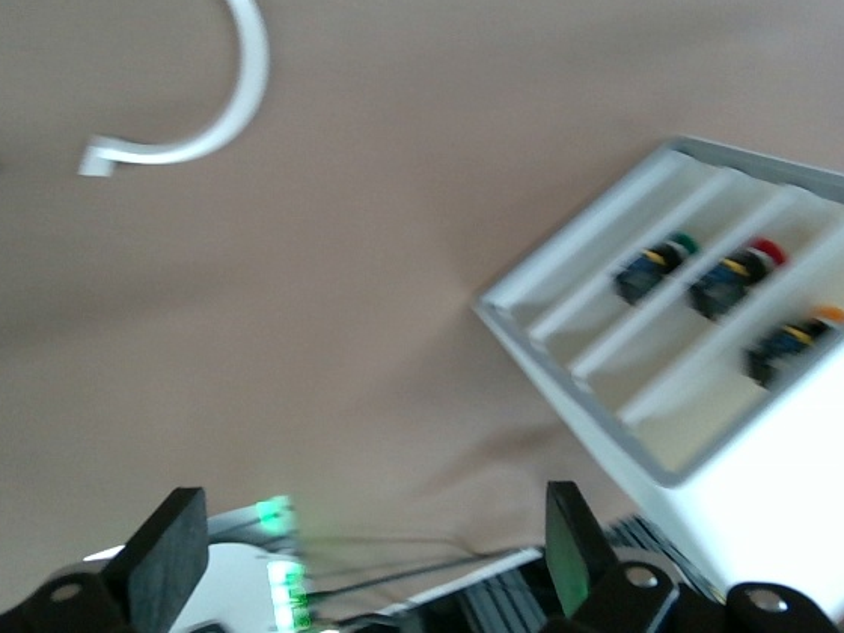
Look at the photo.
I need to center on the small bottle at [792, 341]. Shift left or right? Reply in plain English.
The small bottle at [792, 341] is positioned to the gripper's right.

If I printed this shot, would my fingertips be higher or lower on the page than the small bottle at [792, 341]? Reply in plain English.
In the shot, the fingertips appear lower than the small bottle at [792, 341].

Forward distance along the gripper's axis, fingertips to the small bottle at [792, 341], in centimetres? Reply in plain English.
Projected onto the approach axis, the distance from the fingertips to the small bottle at [792, 341] comes to 26.9cm.

